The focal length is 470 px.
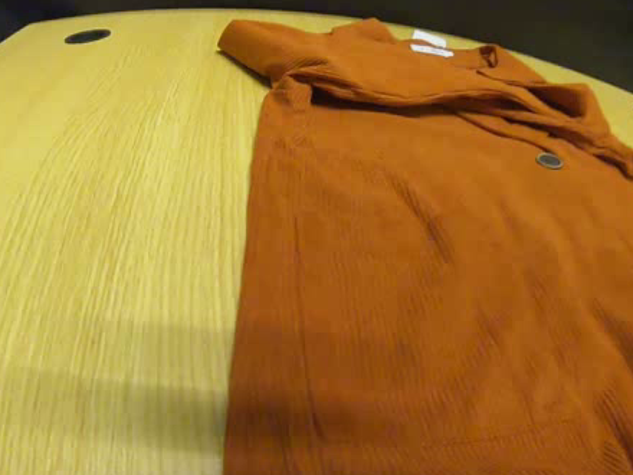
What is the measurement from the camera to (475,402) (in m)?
0.162

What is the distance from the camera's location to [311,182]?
0.253 meters

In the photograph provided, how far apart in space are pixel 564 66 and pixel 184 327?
73.5cm

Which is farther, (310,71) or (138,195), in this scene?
(310,71)

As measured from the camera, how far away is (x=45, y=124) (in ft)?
0.945

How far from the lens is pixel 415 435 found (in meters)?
0.150

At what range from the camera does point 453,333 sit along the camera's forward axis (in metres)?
0.188

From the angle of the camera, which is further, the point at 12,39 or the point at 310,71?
the point at 12,39

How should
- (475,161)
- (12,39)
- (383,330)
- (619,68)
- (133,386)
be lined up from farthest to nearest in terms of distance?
(619,68)
(12,39)
(475,161)
(383,330)
(133,386)

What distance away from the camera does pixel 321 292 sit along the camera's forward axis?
196 mm

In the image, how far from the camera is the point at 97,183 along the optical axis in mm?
240

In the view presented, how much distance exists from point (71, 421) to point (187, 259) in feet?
0.314

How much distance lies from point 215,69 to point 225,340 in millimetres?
295

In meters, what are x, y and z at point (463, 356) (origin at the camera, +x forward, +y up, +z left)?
(0.179, -0.054, -0.062)

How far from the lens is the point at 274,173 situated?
0.840 feet

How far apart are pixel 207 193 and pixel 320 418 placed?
14.7cm

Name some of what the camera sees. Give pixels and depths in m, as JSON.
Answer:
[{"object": "garment", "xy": [472, 320], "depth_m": 0.196}]

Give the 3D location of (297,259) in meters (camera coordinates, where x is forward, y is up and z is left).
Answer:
(0.209, -0.011, 0.009)
